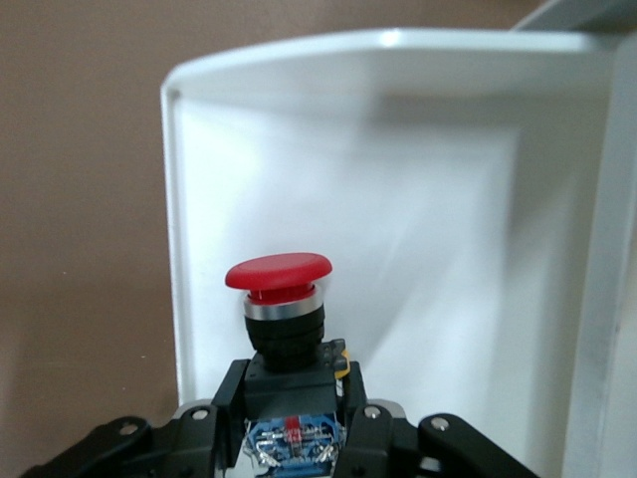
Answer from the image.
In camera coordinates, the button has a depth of 5 inches.
